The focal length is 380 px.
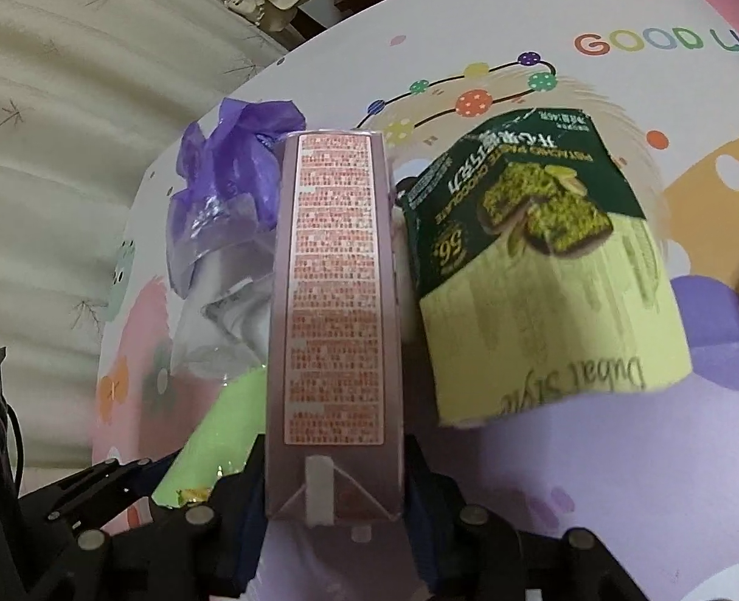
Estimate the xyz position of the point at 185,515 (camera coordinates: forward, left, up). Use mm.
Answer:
(67, 41, -48)

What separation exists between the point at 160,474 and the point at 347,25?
357 millimetres

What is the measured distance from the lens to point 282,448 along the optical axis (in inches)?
3.62

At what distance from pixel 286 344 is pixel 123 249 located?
0.45m

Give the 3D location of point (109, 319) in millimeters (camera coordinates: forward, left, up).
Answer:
(393, 328, -15)

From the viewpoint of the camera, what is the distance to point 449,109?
0.567 ft

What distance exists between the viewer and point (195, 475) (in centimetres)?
13.9

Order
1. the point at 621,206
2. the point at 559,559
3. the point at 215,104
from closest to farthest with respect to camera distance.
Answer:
the point at 559,559 → the point at 621,206 → the point at 215,104

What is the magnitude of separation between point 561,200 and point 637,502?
0.10 metres

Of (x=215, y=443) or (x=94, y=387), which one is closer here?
(x=215, y=443)

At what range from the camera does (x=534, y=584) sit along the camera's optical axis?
0.06 m

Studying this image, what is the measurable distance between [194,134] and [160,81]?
49.8 cm

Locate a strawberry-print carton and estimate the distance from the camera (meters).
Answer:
(333, 317), 0.108 meters

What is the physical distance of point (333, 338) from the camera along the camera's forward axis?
0.11 metres

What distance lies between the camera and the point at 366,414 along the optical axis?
97 mm

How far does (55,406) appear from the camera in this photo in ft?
1.10

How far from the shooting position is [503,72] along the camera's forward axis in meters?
0.16

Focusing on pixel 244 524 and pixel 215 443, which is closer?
pixel 244 524
